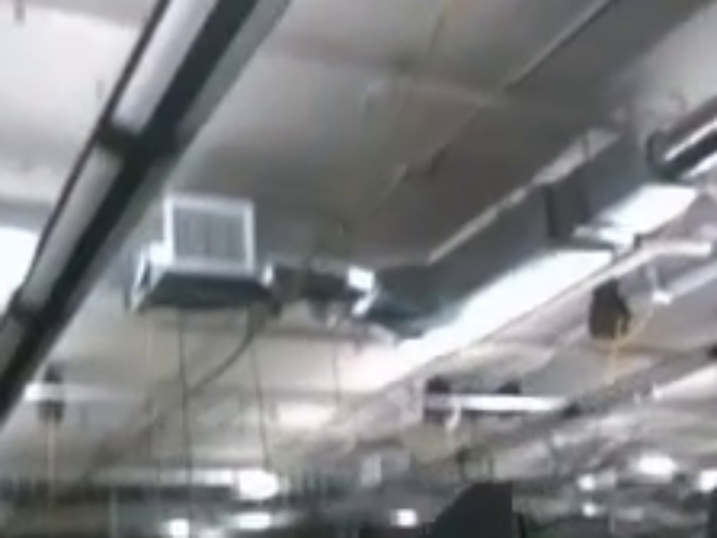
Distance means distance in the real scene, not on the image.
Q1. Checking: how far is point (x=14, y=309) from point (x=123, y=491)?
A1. Somewhere around 57 inches.

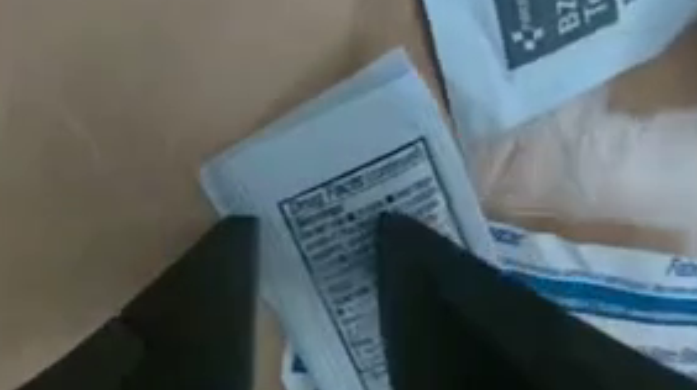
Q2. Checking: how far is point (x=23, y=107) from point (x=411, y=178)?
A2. Somewhere around 2 inches.

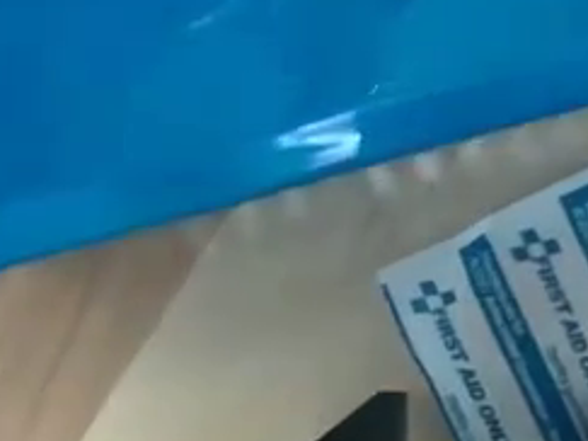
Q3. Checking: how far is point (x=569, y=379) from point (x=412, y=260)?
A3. Somewhere around 1 inch.

